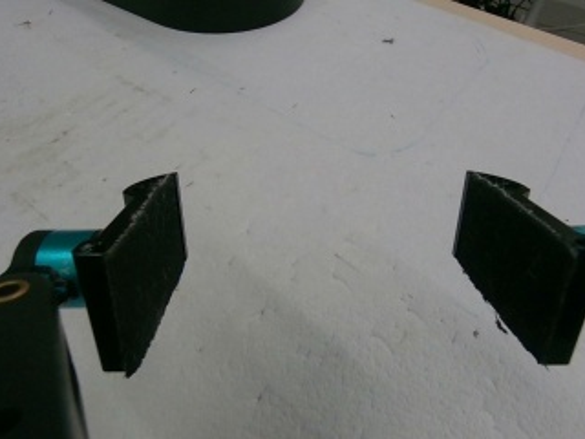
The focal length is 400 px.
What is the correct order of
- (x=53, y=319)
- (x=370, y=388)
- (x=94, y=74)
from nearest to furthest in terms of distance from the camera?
1. (x=53, y=319)
2. (x=370, y=388)
3. (x=94, y=74)

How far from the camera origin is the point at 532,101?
26.5 centimetres

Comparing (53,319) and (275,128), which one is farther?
(275,128)

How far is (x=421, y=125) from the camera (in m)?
0.24

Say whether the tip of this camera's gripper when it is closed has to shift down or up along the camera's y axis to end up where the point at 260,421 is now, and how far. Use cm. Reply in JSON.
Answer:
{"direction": "down", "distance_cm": 6.1}

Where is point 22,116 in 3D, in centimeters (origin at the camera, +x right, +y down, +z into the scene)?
(-15.9, -6.1, 23.1)

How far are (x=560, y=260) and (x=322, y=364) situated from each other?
0.10 meters

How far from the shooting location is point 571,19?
156.9cm

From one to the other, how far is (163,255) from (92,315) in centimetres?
2.7

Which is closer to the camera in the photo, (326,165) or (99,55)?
(326,165)

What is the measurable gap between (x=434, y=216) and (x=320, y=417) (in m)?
0.11

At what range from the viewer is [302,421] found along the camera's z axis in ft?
0.45

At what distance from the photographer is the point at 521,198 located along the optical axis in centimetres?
9.4

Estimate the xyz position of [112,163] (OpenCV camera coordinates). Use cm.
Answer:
(-9.5, -3.0, 20.9)

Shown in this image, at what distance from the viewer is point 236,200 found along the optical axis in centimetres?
19.8

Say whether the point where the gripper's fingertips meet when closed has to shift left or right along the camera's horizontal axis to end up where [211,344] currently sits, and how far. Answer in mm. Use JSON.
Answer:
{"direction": "left", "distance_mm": 39}

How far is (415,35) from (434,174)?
155mm

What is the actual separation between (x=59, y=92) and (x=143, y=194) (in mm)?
199

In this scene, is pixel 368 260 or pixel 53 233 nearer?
pixel 53 233

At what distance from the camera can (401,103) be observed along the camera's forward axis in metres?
0.26

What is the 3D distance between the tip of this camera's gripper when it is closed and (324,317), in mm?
59

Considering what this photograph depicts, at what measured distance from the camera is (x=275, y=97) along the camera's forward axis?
0.828 feet

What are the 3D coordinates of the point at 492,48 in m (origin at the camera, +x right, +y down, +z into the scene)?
(0.154, -0.132, 0.306)

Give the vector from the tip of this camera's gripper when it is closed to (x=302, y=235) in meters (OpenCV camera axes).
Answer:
(-0.003, -0.001, 0.075)

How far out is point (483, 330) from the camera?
162 mm

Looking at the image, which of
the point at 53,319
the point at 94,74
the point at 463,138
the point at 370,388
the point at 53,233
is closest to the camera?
the point at 53,319

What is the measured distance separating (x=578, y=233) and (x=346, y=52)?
0.810ft
